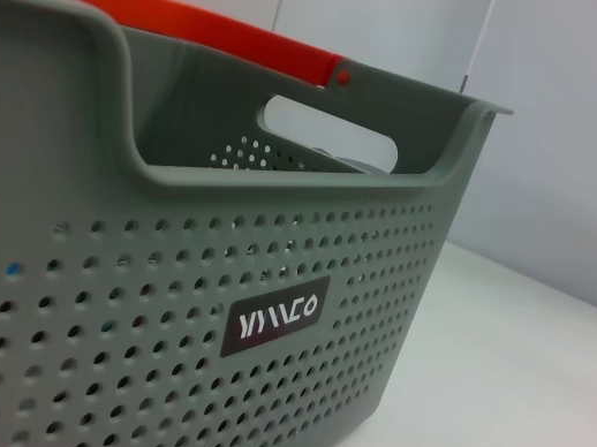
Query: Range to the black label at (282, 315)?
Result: Roughly 26.2 cm from the viewpoint.
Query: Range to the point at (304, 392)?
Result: Roughly 30.3 cm from the viewpoint.
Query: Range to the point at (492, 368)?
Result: Roughly 54.9 cm from the viewpoint.
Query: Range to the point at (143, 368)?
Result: Roughly 21.6 cm from the viewpoint.
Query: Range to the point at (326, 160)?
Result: Roughly 46.4 cm from the viewpoint.
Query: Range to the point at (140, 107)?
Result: Roughly 48.9 cm from the viewpoint.
